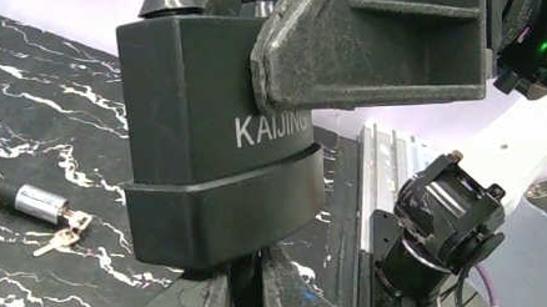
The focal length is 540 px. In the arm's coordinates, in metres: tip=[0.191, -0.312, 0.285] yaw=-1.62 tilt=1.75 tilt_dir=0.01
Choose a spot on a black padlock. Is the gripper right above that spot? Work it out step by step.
Black padlock: pixel (225, 191)
Going straight down, the gripper lands at: (245, 247)
Offset right in the picture ≈ -0.015 m
Offset up in the picture ≈ -0.025 m (measured parallel to the ground, though from here the point appears above the landing spot)
Picture right, in the arm's axes = (cos(yaw), sin(yaw)) = (cos(-1.62), sin(-1.62)) = (-0.049, -0.999)
Picture up, in the arm's axes = (-sin(yaw), cos(yaw)) = (0.999, -0.049)
Move = offset right * picture right + offset up * picture up = -0.015 * (-0.049, -0.999) + (-0.025) * (0.999, -0.049) = (-0.024, 0.016) m
New position = tip + move = (0.191, -0.312) + (-0.024, 0.016) = (0.167, -0.296) m
Length of the move = sqrt((-0.024)^2 + 0.016^2) = 0.029 m
Lined up (within 0.02 m)? 0.029 >= 0.02, so no
